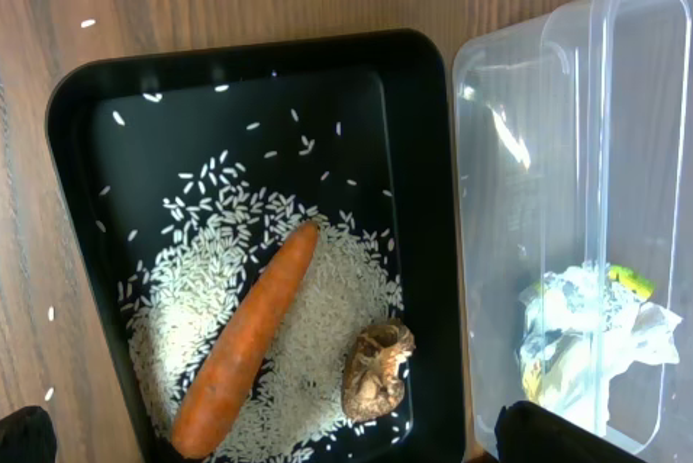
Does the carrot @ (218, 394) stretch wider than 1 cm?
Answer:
yes
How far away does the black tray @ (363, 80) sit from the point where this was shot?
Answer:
25.8 cm
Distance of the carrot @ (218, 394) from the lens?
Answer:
23.4 cm
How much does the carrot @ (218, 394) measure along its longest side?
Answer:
13.5 cm
